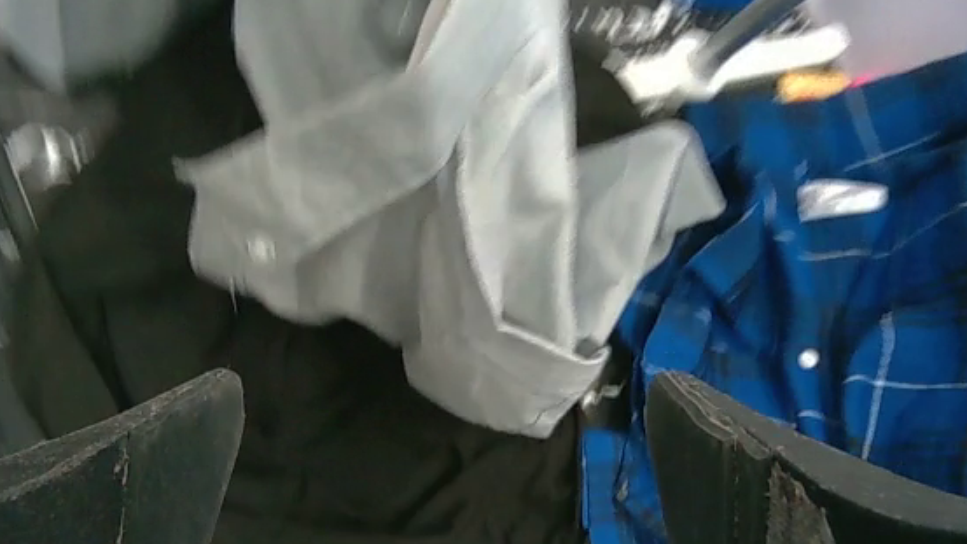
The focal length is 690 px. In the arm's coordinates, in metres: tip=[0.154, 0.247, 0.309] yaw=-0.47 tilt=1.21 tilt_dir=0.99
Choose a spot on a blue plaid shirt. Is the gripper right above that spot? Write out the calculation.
Blue plaid shirt: at (876, 327)
Spot straight below the gripper: (318, 475)
Gap right in the picture ≈ 0.366 m
Gap up in the picture ≈ 0.098 m
Picture right, in the arm's axes = (cos(yaw), sin(yaw)) = (cos(-0.47), sin(-0.47)) = (0.892, -0.453)
Picture up, in the arm's axes = (-sin(yaw), cos(yaw)) = (0.453, 0.892)
Move = gap right × picture right + gap up × picture up = 0.366 × (0.892, -0.453) + 0.098 × (0.453, 0.892) = (0.371, -0.078) m
Goal = tip + move = (0.154, 0.247) + (0.371, -0.078) = (0.525, 0.169) m
Length of the move = √(0.371² + (-0.078)²) = 0.379 m
Lined up (within 0.02 m)? 0.379 ≥ 0.02, so no
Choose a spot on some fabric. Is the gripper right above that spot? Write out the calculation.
Fabric: at (387, 529)
Spot straight below the gripper: (318, 475)
Gap right in the picture ≈ 0.041 m
Gap up in the picture ≈ -0.031 m
Picture right, in the arm's axes = (cos(yaw), sin(yaw)) = (cos(-0.47), sin(-0.47)) = (0.892, -0.453)
Picture up, in the arm's axes = (-sin(yaw), cos(yaw)) = (0.453, 0.892)
Move = gap right × picture right + gap up × picture up = 0.041 × (0.892, -0.453) + (-0.031) × (0.453, 0.892) = (0.023, -0.046) m
Goal = tip + move = (0.154, 0.247) + (0.023, -0.046) = (0.177, 0.201) m
Length of the move = √(0.023² + (-0.046)²) = 0.051 m
Lined up (within 0.02 m)? 0.051 ≥ 0.02, so no
